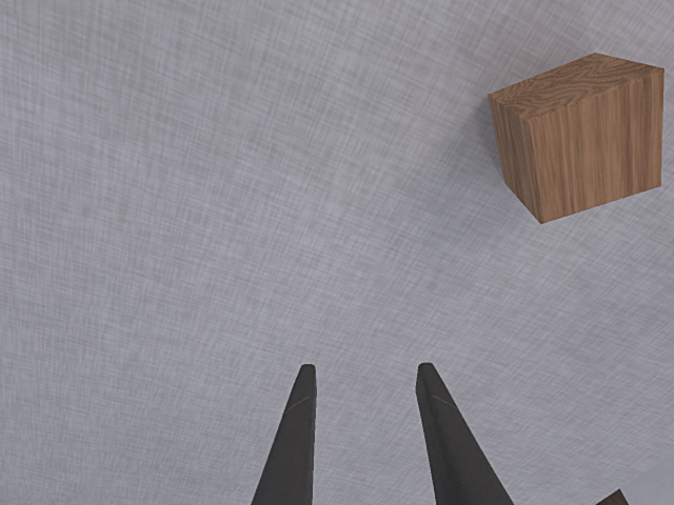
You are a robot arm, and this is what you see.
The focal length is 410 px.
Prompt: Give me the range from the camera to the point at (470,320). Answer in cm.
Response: Along the camera's viewing axis, the point at (470,320) is 23.7 centimetres out.

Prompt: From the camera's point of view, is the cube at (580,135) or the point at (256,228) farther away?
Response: Comparing the cube at (580,135) and the point at (256,228), the more distant object is the point at (256,228).

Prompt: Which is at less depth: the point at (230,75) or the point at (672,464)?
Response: Looking at the point at (230,75) and the point at (672,464), what sits nearer the lens is the point at (230,75).

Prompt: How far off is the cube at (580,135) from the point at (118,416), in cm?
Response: A straight line from the point at (118,416) to the cube at (580,135) would be 32.0 centimetres long.

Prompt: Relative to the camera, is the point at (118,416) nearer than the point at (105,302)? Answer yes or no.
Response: no

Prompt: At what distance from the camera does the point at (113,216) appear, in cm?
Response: From where the picture was taken, the point at (113,216) is about 20.1 centimetres away.

